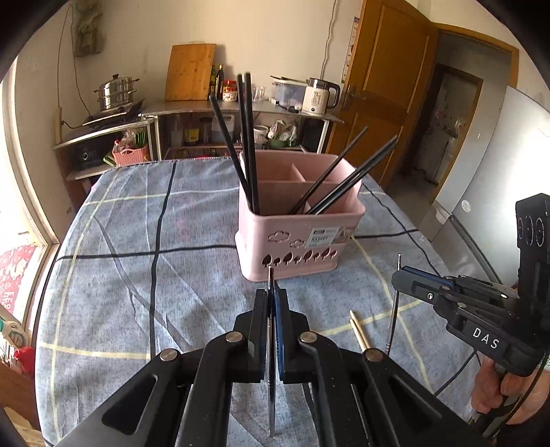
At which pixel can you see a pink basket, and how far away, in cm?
[299, 220], 22.0 cm

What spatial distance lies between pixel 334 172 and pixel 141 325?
327 mm

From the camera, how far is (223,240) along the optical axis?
31.8 centimetres

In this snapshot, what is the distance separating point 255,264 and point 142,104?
1.55 m

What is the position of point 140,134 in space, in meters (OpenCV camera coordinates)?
(-0.760, -0.610, 0.933)

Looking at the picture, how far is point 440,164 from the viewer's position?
2.80 m

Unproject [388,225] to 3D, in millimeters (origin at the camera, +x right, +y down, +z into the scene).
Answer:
(257, -34, 418)

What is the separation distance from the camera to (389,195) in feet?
6.98

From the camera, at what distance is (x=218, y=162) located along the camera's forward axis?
491mm

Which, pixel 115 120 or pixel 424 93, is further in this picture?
pixel 424 93

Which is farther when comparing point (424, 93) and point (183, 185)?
point (424, 93)

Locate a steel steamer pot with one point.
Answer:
(115,93)

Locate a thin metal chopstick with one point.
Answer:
(271,361)

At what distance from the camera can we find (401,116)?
1248mm

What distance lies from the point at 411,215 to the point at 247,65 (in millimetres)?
2116

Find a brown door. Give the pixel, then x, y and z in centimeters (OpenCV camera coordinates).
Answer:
[382, 86], at (77.4, -109.3, 104.2)

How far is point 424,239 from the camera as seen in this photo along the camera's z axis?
0.41m

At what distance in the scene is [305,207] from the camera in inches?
10.06

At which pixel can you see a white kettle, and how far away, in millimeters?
[320, 96], 994 millimeters

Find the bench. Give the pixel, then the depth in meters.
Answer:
[138,240], 0.286 meters

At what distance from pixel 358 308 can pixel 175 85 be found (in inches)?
62.16

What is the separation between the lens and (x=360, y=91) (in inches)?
42.20

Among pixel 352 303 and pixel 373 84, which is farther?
pixel 373 84
